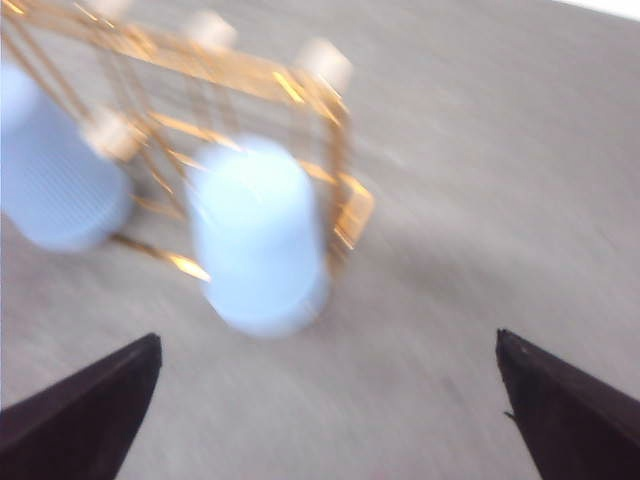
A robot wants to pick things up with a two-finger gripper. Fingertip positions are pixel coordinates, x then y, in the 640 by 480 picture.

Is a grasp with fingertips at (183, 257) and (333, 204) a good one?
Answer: Yes

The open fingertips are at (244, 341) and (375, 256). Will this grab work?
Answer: No

